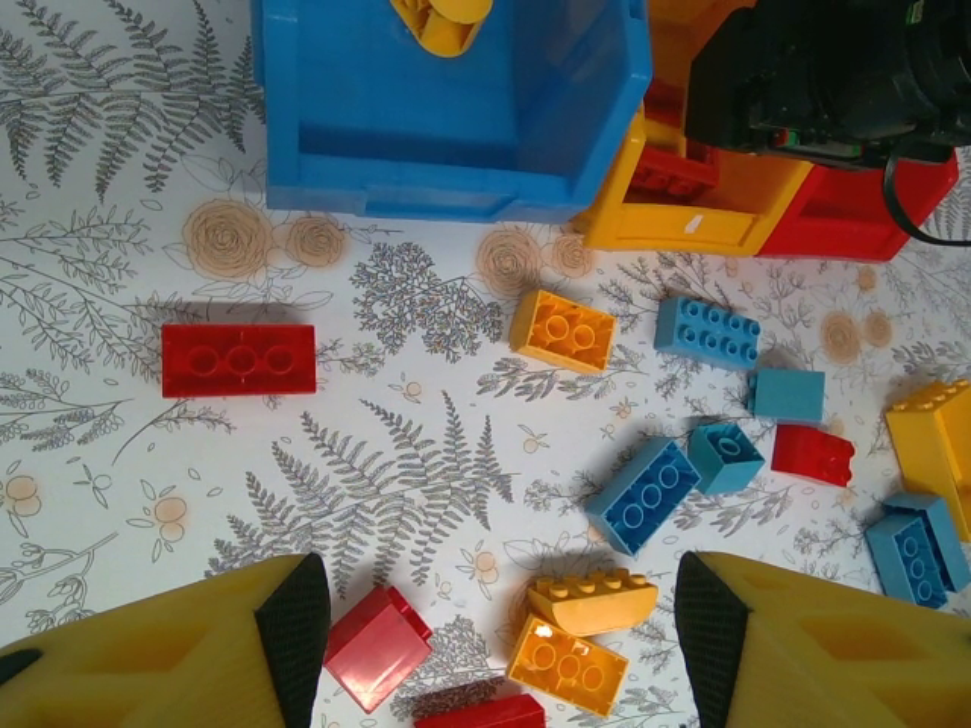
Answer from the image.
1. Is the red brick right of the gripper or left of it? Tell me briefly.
left
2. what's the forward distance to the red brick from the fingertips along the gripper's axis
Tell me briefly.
Looks like 16.9 centimeters.
